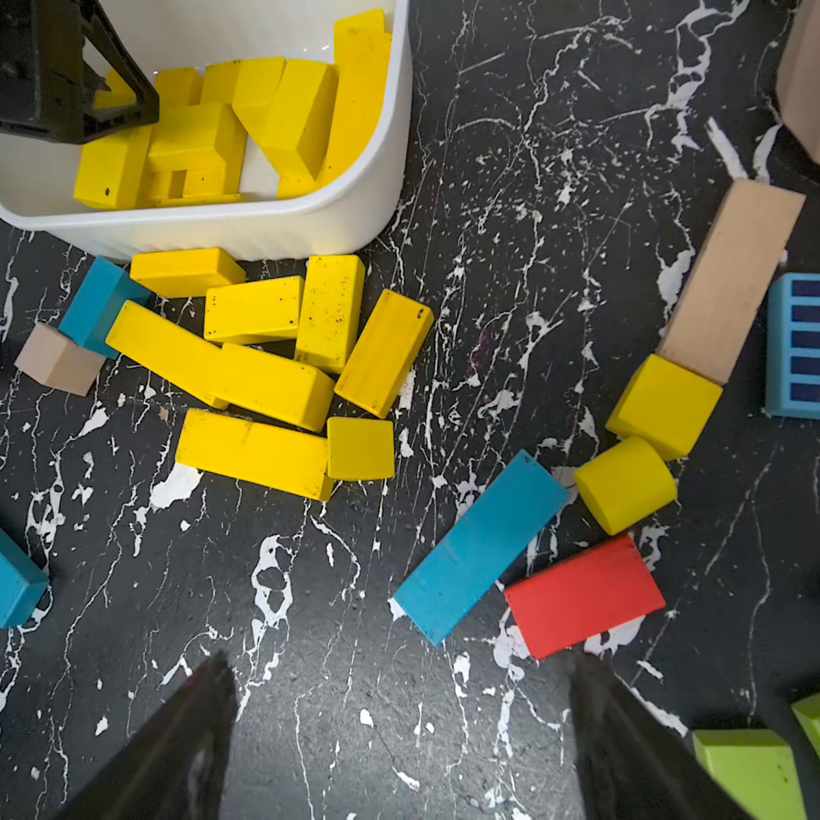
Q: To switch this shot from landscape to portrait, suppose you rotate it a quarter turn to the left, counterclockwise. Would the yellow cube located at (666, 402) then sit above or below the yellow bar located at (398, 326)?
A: above
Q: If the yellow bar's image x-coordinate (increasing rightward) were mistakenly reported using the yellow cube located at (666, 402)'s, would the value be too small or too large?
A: too large
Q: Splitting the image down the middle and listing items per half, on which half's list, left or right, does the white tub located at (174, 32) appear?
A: left
